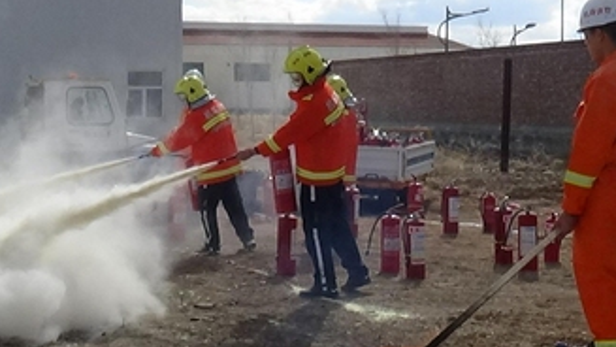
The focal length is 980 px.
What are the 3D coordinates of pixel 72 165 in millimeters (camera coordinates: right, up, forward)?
(-3134, 116, 12898)

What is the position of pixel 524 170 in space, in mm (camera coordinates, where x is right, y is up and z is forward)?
(4176, 48, 19446)

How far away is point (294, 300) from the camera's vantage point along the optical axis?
773 centimetres

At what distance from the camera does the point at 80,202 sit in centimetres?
751

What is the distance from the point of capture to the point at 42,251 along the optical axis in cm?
708

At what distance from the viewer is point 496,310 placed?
7.50m

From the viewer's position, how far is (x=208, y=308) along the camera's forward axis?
24.4ft

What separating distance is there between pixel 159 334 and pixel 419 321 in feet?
6.14

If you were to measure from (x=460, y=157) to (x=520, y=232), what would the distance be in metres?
12.6

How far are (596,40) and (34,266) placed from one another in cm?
404

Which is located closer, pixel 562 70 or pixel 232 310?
pixel 232 310

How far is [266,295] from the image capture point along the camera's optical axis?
7954 millimetres

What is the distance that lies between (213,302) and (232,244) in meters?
3.47

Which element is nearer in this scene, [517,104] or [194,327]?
[194,327]

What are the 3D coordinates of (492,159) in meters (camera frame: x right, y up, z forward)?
(3.97, 0.30, 21.66)

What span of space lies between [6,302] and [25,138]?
25.6 feet

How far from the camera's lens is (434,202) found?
1579 centimetres

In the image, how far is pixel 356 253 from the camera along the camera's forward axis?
826cm

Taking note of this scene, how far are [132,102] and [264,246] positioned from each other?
48.4ft

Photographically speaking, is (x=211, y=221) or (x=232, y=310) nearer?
(x=232, y=310)

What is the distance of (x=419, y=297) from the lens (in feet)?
26.6

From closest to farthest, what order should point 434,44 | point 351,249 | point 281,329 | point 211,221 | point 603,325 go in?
point 603,325
point 281,329
point 351,249
point 211,221
point 434,44

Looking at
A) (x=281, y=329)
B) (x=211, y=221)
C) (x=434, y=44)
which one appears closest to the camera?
(x=281, y=329)
